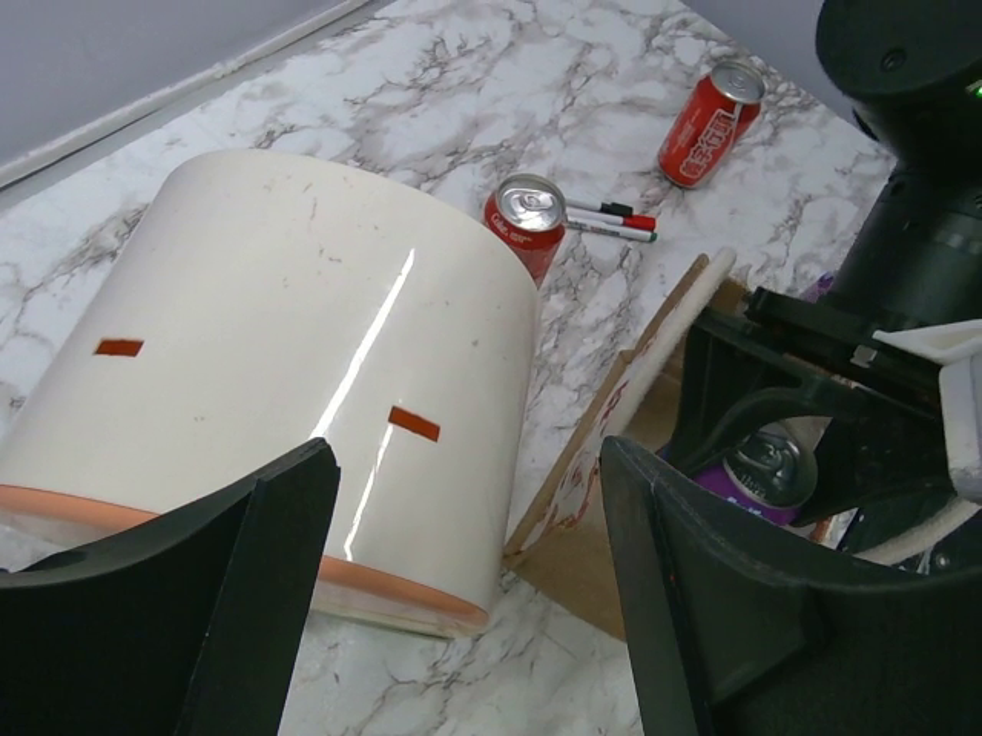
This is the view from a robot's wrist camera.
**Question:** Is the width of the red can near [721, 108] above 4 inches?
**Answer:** No

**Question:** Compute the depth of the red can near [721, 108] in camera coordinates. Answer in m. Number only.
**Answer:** 0.546

